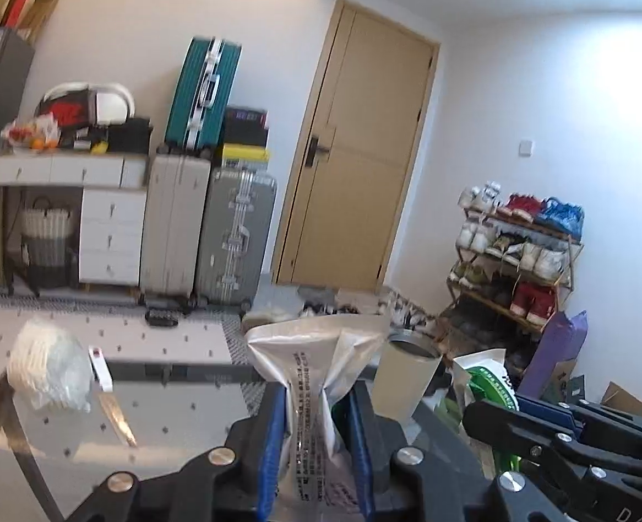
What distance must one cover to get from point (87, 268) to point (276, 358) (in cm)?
172.2

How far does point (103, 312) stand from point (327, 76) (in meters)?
1.93

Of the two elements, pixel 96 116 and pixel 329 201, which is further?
pixel 329 201

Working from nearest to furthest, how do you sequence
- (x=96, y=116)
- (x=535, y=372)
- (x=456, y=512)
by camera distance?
(x=456, y=512)
(x=535, y=372)
(x=96, y=116)

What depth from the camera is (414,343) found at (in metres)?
0.43

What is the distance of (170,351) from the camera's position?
1.21m

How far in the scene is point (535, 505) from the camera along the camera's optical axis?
4.6 centimetres

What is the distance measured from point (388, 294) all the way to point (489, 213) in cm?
113.5

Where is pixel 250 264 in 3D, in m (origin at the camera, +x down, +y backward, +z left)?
(0.016, -1.705, 0.357)

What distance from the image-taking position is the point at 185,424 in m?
0.35

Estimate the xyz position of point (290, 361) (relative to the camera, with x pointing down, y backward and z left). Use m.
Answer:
(0.033, -0.107, 0.010)

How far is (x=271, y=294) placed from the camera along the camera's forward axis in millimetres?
2073

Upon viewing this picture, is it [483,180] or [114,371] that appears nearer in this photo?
[114,371]

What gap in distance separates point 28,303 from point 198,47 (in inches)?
58.46

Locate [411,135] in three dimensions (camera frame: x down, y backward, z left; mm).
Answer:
(-964, -2385, -678)

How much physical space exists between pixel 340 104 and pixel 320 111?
152 mm

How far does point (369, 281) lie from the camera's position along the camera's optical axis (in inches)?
103.60

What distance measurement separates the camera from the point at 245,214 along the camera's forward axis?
5.309 feet

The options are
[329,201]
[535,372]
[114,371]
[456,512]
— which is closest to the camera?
[456,512]

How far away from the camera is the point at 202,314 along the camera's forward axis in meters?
1.60

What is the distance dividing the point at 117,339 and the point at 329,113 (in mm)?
1824

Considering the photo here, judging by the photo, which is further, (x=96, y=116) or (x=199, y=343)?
(x=96, y=116)

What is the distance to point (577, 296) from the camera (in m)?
1.26
